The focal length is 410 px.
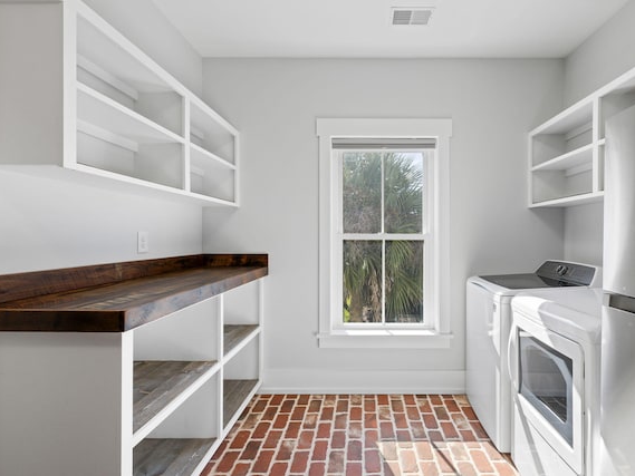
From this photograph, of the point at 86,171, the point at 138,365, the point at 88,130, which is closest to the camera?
the point at 86,171

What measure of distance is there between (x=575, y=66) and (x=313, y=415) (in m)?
2.96

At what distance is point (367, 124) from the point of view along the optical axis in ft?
9.76

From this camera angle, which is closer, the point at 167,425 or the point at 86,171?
the point at 86,171

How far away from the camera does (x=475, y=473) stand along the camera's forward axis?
2.02 metres

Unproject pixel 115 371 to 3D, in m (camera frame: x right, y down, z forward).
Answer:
(-0.60, 0.40, 1.23)

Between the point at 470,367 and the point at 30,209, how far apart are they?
267 cm

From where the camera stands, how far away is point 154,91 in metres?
2.05

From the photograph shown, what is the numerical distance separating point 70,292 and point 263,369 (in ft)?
5.59

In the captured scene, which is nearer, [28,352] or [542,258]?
[28,352]

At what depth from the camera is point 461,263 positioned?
117 inches

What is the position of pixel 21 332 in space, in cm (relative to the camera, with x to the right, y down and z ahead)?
(-89, 28, 125)

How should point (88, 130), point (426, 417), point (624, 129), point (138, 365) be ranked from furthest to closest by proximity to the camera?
1. point (426, 417)
2. point (138, 365)
3. point (88, 130)
4. point (624, 129)

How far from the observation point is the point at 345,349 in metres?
3.03

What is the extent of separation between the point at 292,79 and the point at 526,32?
1.58 metres

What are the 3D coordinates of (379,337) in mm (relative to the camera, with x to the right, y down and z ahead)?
(456, 723, 2976)

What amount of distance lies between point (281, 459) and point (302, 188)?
1.76 m

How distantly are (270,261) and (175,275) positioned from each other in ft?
2.84

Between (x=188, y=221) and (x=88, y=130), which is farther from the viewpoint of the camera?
(x=188, y=221)

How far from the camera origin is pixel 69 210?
5.60 feet

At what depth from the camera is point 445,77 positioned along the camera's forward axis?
2969mm

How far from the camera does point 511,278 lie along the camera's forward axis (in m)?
2.60

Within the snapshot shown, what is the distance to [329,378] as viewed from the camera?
3034 millimetres
